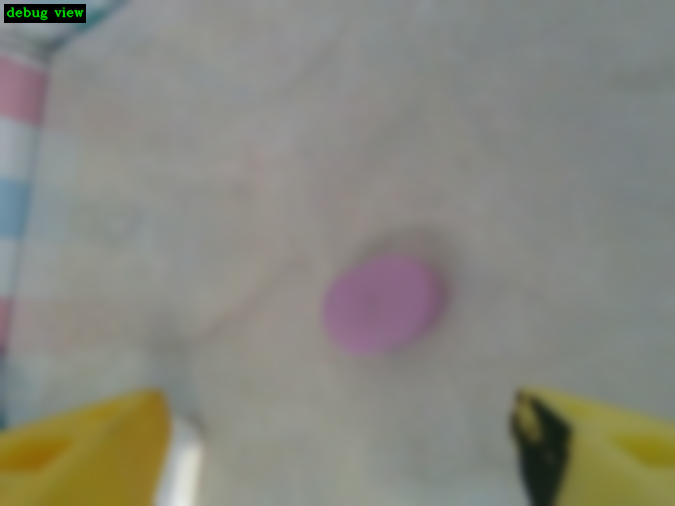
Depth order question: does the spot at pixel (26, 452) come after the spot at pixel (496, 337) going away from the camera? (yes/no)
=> no
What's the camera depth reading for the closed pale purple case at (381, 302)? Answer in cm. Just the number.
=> 18.8
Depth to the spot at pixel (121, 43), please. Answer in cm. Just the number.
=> 45.1
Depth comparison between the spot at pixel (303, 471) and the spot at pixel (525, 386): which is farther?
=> spot at pixel (303, 471)
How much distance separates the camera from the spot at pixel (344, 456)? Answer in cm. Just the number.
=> 22.1
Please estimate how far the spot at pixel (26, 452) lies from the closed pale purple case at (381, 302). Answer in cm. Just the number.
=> 14.0
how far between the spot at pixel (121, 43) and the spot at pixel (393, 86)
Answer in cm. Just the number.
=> 37.3
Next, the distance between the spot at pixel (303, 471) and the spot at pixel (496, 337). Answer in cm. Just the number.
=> 13.6
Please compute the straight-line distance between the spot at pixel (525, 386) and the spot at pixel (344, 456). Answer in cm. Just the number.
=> 10.4
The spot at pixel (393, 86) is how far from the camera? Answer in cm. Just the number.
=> 22.9
